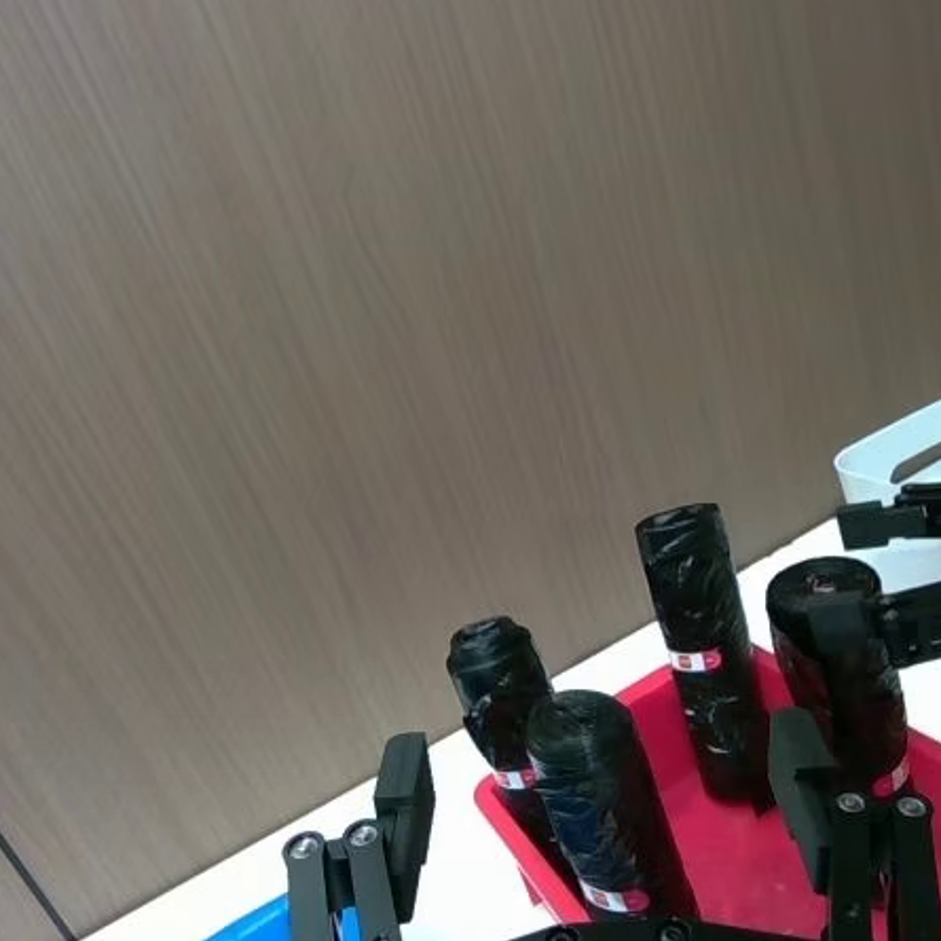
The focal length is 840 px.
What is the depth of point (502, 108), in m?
0.55
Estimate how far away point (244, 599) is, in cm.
52.8
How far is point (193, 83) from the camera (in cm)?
46.4
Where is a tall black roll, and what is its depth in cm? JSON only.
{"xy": [597, 787], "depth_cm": 29.2}
